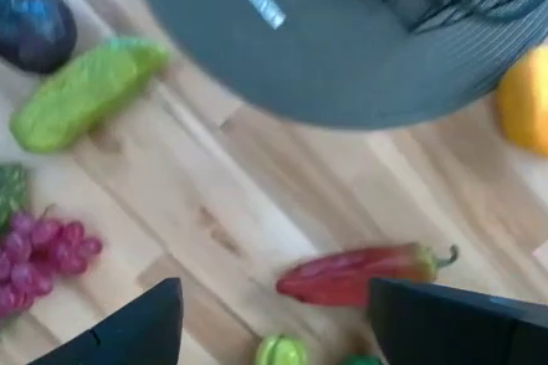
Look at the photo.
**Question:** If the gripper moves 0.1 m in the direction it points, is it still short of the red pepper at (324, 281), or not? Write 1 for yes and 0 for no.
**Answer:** 1

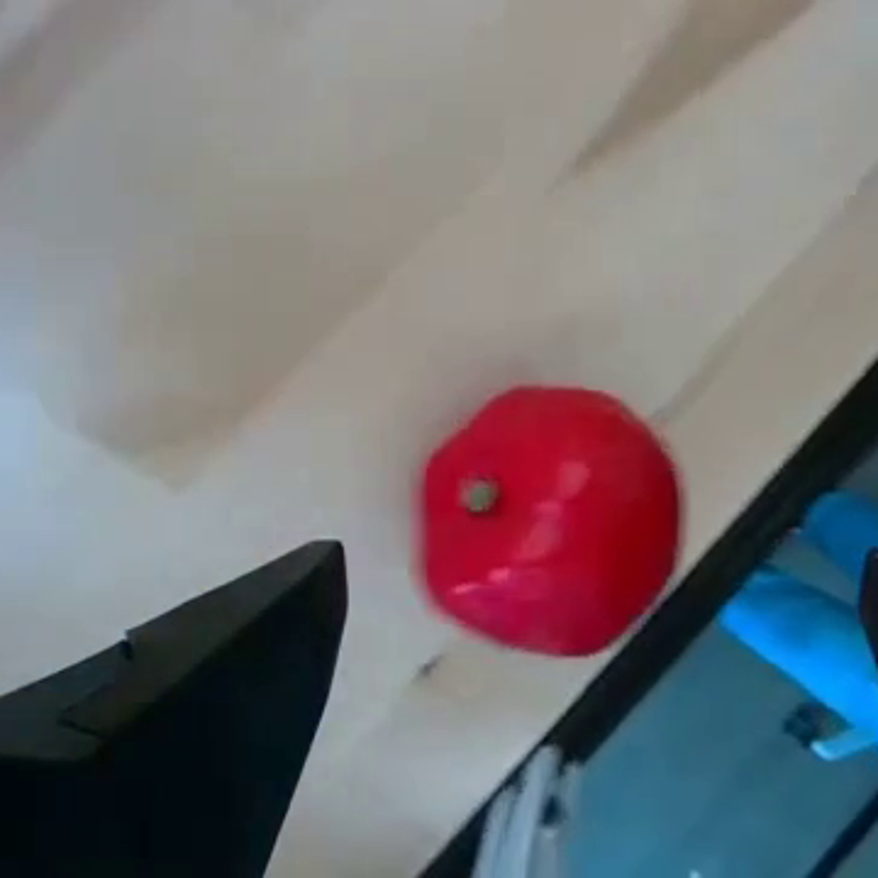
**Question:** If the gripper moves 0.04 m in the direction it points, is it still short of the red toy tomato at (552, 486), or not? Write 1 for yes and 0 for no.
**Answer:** 1

